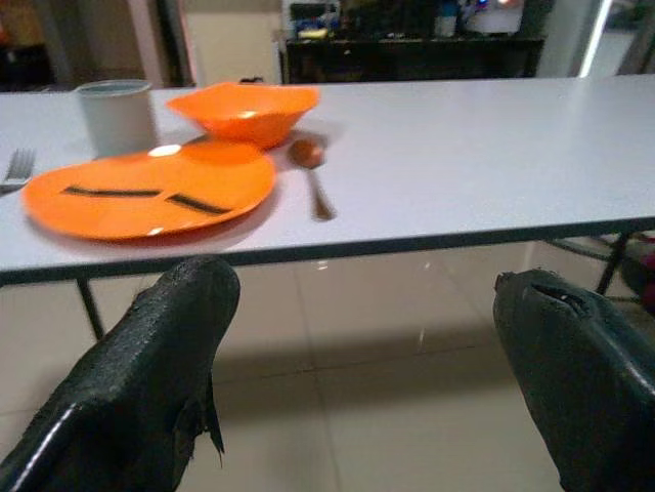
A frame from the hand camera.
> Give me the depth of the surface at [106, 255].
30.8 centimeters
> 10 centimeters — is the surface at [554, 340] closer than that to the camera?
yes
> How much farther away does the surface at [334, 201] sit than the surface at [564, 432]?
31.2 centimeters
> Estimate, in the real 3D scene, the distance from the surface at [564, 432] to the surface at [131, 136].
48.3 centimeters
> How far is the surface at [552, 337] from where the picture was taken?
7.7 centimeters
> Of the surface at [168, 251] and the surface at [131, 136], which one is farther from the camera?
the surface at [131, 136]
